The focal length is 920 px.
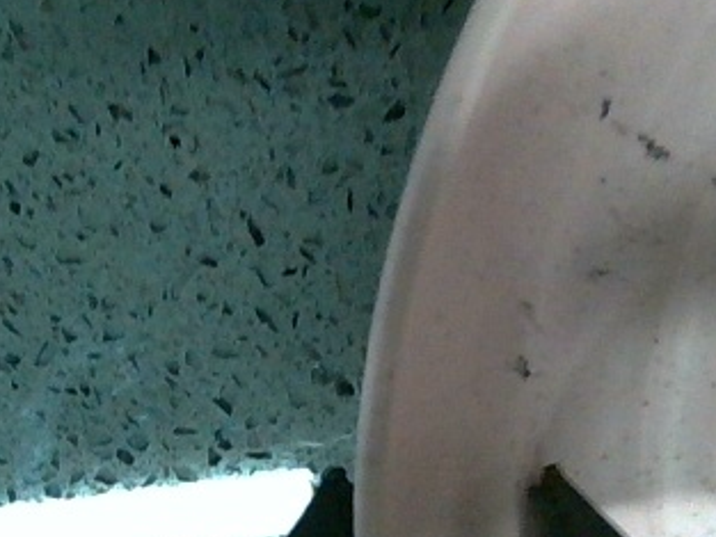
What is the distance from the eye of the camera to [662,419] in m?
0.101

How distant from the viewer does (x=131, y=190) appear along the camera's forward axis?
10.6cm

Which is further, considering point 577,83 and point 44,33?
point 44,33

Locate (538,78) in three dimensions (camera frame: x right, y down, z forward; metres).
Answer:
(0.015, -0.016, 0.079)

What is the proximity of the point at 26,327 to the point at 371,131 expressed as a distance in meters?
0.049

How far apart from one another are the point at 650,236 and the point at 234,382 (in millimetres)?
51

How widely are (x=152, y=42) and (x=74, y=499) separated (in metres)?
0.059

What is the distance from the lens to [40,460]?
0.381ft

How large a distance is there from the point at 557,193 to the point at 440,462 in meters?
0.028

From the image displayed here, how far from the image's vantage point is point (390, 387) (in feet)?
0.260

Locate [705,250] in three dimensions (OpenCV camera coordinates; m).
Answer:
(0.037, -0.002, 0.096)

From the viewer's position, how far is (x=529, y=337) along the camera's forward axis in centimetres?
9.3

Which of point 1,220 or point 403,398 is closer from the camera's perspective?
point 403,398

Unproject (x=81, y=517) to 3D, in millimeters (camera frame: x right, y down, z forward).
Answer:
(-36, 33, 118)

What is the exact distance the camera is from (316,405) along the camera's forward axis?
11.0 centimetres

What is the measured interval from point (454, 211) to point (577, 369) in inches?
1.14

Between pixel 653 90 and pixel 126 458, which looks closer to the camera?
pixel 653 90

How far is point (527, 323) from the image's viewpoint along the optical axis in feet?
0.301

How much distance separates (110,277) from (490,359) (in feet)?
0.154

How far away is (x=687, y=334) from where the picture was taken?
99 millimetres

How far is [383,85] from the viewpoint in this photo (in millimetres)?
100
